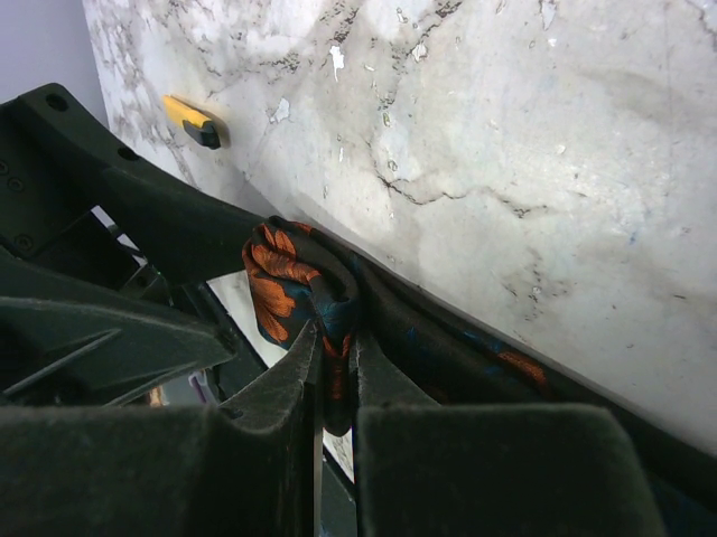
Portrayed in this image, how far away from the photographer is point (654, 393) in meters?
0.078

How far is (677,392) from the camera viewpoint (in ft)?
0.247

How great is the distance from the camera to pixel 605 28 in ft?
0.228

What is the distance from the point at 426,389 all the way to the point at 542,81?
0.078 m

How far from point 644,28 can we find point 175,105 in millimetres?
244

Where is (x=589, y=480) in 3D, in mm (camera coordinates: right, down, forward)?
(16, 14, 30)

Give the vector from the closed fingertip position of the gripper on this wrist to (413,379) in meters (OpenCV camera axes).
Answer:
(0.020, 0.010, -0.028)

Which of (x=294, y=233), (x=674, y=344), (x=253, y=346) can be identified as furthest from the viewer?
(x=253, y=346)

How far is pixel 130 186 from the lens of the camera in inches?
7.04

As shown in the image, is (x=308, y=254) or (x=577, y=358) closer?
(x=577, y=358)

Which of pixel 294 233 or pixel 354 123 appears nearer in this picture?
pixel 354 123

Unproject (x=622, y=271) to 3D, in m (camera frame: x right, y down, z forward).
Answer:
(0.046, 0.000, 0.077)

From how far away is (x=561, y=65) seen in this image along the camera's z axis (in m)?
0.077

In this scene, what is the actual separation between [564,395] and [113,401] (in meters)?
0.145

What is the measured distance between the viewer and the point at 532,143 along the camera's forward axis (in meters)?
0.085

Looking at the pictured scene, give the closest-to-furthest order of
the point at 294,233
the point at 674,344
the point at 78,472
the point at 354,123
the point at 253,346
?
the point at 78,472, the point at 674,344, the point at 354,123, the point at 294,233, the point at 253,346

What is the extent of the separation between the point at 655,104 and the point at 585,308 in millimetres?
38

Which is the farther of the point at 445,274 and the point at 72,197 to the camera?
the point at 72,197

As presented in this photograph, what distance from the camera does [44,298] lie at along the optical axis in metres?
0.131

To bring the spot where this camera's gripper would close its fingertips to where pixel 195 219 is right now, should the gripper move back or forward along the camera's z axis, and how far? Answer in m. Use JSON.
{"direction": "forward", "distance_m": 0.032}

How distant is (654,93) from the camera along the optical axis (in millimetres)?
66

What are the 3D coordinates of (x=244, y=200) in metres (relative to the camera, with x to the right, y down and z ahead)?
(-0.059, -0.035, 0.219)

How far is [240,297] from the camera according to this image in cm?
27.0

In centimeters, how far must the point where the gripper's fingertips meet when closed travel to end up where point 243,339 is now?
16.5

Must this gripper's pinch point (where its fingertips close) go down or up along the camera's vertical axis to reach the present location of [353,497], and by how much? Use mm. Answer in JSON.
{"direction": "down", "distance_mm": 89}

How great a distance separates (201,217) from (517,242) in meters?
0.132

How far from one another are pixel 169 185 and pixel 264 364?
0.133 meters
